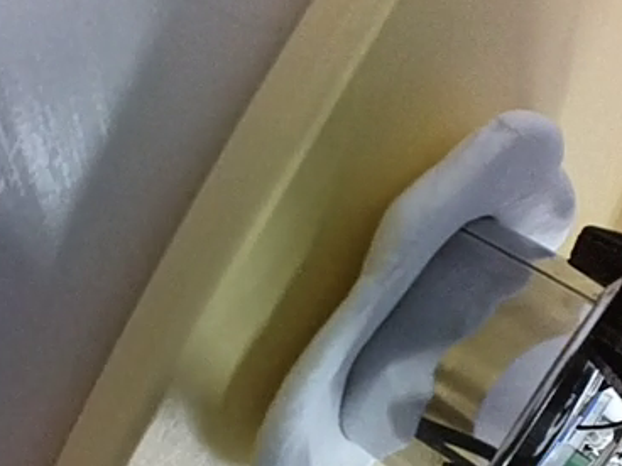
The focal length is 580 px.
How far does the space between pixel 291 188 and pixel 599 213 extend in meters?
0.170

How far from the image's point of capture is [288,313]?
0.082 m

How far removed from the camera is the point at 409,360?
89mm

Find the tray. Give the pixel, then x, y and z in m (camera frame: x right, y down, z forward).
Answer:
(266, 213), at (-0.005, -0.002, 0.062)

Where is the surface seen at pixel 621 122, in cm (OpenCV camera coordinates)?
(10.4, -3.7, 17.2)

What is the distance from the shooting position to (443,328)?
0.089 meters

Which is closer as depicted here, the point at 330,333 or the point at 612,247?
the point at 330,333

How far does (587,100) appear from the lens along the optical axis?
0.451 feet

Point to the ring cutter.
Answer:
(502, 348)

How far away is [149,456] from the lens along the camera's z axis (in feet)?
0.245

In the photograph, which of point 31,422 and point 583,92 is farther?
point 583,92

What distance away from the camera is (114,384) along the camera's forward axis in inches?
2.39

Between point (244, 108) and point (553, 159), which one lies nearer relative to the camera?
point (244, 108)

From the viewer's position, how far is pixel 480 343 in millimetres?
86

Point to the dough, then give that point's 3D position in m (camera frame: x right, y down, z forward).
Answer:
[435,264], at (0.020, 0.005, 0.093)

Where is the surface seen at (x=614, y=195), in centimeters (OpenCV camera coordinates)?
(11.9, -1.6, 20.5)

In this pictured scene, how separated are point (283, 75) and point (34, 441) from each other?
5.2cm

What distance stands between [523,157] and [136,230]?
6.3 centimetres

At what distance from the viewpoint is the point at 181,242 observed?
0.199 feet
